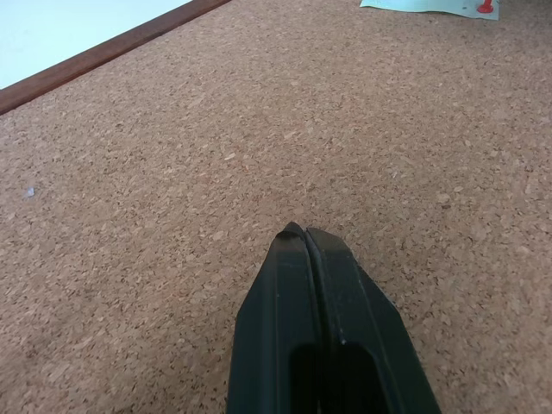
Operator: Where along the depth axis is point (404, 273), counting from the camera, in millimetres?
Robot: 98 mm
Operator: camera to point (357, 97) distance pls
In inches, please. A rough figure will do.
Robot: 6 in
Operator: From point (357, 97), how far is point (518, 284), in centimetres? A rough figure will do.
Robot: 9 cm
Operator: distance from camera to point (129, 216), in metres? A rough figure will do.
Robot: 0.12 m
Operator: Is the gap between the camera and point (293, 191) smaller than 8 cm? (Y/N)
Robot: N
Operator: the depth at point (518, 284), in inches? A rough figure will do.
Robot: 4 in
